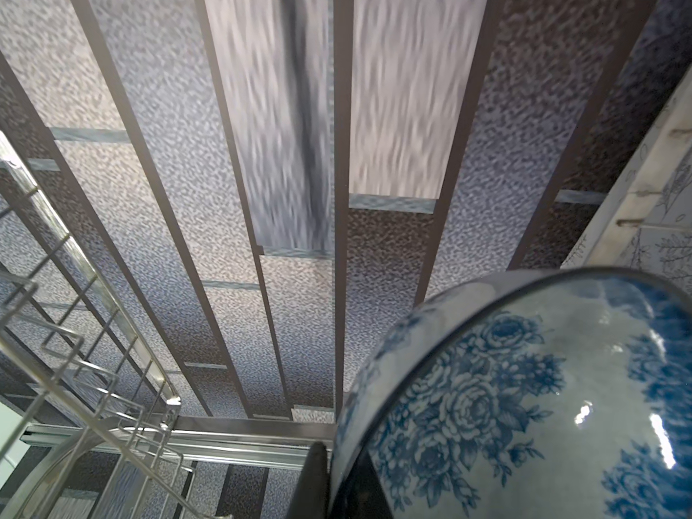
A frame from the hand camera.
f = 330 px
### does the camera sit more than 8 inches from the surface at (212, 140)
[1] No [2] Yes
2

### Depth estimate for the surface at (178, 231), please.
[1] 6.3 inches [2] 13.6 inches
2

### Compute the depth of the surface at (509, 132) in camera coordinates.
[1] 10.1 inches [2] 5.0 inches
1

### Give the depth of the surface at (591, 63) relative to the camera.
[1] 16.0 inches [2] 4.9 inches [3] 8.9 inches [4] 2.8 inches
3

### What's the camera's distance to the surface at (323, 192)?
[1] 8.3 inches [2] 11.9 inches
2

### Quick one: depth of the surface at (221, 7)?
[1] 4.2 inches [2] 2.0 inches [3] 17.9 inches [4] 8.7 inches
4

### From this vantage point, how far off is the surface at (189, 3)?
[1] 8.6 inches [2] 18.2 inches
1

